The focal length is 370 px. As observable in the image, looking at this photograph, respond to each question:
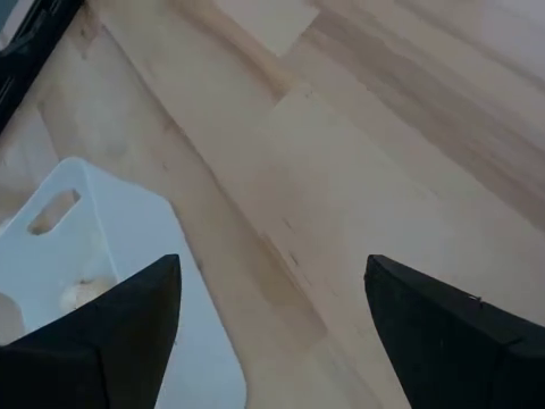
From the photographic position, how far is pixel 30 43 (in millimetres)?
435

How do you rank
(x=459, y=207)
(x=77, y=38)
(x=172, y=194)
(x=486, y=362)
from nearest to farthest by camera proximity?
(x=486, y=362)
(x=459, y=207)
(x=172, y=194)
(x=77, y=38)

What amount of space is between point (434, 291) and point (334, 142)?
161mm

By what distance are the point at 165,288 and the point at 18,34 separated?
54.4 cm

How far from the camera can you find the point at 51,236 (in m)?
0.280

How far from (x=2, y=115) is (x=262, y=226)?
43.9 cm

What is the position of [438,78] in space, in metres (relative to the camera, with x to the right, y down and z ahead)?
(0.091, -0.069, 0.211)

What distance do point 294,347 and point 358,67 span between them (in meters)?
0.175

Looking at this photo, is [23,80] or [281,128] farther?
[23,80]

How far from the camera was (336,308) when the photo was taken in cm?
21.2

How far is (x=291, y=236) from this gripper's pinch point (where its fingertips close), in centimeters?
12.6

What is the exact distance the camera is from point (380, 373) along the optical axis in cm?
19.4

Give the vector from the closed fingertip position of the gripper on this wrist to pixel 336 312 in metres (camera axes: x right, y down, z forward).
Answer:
(0.034, 0.042, 0.102)

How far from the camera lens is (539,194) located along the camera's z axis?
0.178 m

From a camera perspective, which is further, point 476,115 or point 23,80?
point 23,80

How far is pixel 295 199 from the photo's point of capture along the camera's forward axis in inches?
9.39

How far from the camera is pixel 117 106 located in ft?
1.166

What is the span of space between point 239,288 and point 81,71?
1.073 feet

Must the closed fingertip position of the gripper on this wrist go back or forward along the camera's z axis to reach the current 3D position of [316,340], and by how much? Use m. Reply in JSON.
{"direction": "forward", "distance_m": 0.104}

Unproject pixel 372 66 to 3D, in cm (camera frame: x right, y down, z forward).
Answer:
(6.1, -8.4, 23.1)

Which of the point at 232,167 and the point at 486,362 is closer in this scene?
the point at 486,362

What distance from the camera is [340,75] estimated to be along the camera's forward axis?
0.241 meters

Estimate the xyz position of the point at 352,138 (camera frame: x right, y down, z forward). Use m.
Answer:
(0.048, -0.040, 0.228)

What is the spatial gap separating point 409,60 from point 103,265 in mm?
265

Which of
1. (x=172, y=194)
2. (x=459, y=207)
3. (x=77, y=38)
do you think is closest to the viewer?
(x=459, y=207)

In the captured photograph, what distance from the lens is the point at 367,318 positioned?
20.3cm

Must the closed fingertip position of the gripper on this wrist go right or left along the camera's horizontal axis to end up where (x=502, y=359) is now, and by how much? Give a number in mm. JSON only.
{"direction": "right", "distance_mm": 34}
